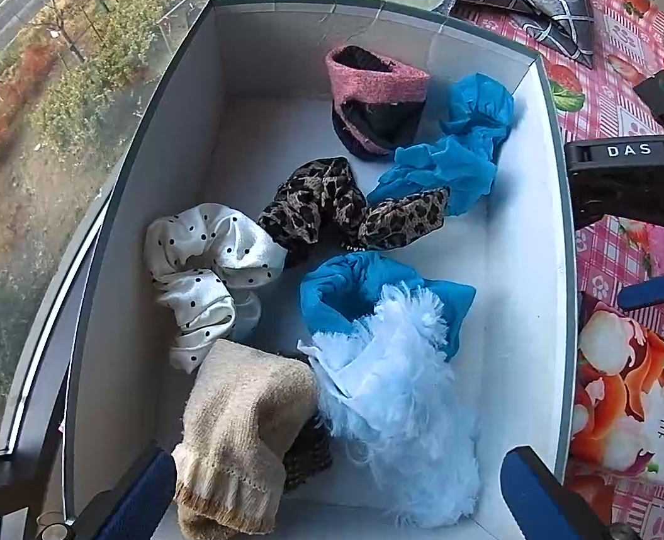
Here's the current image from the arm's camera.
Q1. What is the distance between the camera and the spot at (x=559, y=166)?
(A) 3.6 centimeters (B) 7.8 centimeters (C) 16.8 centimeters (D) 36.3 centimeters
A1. C

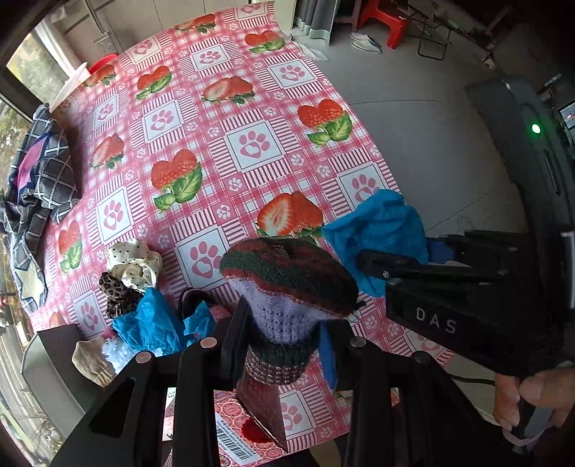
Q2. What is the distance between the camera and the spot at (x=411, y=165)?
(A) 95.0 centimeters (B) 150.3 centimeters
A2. A

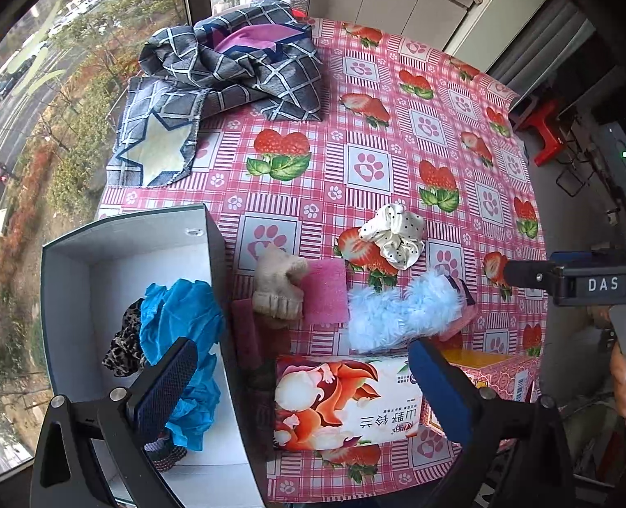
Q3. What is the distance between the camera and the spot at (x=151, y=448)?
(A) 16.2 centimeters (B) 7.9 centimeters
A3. A

